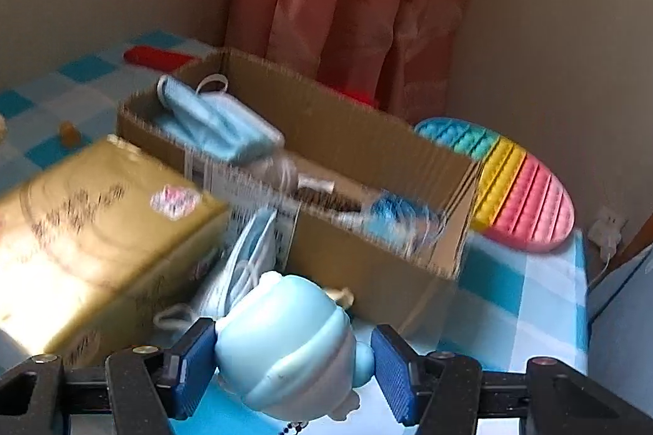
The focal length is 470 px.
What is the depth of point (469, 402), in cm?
8.0
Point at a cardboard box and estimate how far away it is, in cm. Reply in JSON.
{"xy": [368, 146], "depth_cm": 35.0}
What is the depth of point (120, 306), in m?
0.184
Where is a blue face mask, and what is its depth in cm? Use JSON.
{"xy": [212, 123], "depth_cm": 27.6}
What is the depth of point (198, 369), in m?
0.117
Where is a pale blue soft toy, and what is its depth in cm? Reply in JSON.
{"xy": [289, 352], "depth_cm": 12.8}
